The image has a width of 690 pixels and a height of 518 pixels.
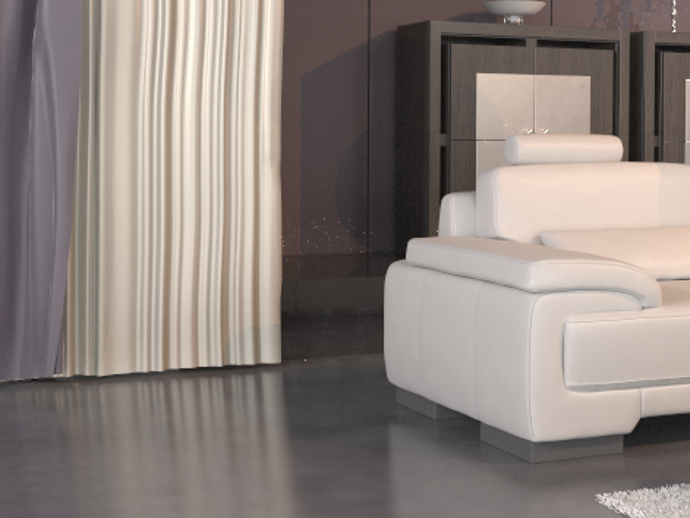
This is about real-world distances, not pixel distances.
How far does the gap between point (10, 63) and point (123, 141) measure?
47 cm

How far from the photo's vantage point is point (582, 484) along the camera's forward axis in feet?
10.4

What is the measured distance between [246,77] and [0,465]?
1830 mm

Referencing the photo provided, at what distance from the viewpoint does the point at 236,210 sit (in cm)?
471

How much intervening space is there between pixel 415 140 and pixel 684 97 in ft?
4.65

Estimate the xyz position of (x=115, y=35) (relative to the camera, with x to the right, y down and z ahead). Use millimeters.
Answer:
(-795, -771, 4478)

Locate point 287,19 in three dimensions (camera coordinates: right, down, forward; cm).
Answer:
(-26, -110, 593)

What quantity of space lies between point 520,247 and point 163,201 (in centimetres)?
153

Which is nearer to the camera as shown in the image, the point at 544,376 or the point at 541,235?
the point at 544,376

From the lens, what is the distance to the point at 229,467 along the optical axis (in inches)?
132

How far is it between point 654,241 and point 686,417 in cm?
55

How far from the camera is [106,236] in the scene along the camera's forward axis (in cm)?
452

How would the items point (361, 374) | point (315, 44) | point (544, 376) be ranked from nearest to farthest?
point (544, 376) → point (361, 374) → point (315, 44)

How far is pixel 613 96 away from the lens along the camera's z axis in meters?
6.21

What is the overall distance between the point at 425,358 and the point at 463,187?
6.98 feet

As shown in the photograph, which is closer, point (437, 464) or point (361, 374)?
point (437, 464)

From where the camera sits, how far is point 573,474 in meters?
3.27

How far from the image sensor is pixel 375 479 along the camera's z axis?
324 cm

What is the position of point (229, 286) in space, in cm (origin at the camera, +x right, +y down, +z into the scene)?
(-42, 10, 473)

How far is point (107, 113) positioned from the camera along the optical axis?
4.49m

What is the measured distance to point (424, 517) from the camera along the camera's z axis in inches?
115

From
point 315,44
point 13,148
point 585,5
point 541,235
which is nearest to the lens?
point 541,235

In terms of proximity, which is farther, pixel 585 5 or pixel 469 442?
pixel 585 5
